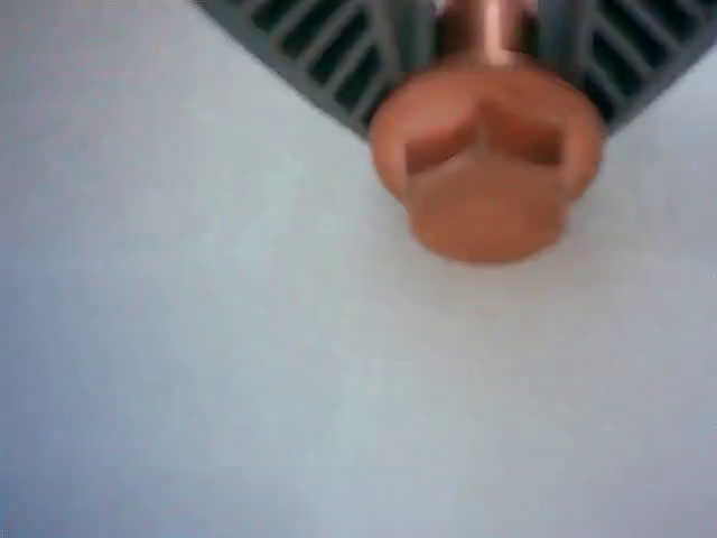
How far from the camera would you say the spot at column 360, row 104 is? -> Roughly 74 millimeters.
